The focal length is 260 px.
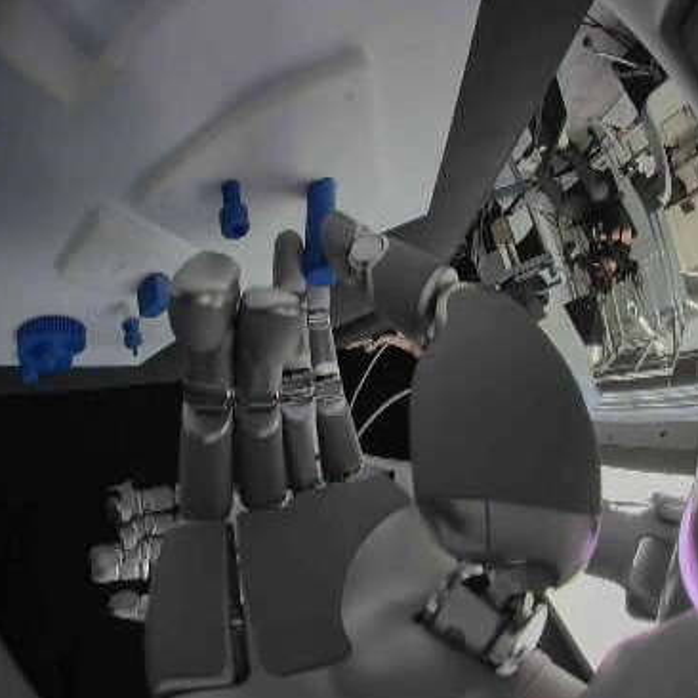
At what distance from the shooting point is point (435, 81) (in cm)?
9.5

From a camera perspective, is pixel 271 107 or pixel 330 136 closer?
pixel 271 107

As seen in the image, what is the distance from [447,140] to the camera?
144 mm

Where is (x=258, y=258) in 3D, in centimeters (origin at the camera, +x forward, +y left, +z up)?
(19.1, 7.2, 5.7)

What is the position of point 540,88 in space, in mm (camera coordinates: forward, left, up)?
(103, -126, 138)

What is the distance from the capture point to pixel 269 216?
0.483 ft

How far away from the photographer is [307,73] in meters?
0.07

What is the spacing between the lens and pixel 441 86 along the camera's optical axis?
0.10 meters

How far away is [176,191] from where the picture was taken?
0.311 feet

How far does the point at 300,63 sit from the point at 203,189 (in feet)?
0.21

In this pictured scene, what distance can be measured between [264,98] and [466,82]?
0.355 feet

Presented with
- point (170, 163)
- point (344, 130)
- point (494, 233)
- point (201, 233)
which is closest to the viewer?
point (170, 163)

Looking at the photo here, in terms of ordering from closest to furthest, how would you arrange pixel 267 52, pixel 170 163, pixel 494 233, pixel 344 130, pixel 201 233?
pixel 267 52 → pixel 170 163 → pixel 344 130 → pixel 201 233 → pixel 494 233

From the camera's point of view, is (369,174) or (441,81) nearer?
(441,81)

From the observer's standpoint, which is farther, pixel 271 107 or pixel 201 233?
pixel 201 233

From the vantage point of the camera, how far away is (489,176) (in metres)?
0.20

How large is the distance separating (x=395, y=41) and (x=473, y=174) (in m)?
0.16

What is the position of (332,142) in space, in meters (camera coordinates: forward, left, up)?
(0.110, 0.009, 0.081)

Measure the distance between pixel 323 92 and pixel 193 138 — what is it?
0.181ft

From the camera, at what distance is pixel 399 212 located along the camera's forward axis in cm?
21.8

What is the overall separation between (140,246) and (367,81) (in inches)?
5.44

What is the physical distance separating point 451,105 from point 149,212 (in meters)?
0.17

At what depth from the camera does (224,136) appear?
0.08 meters
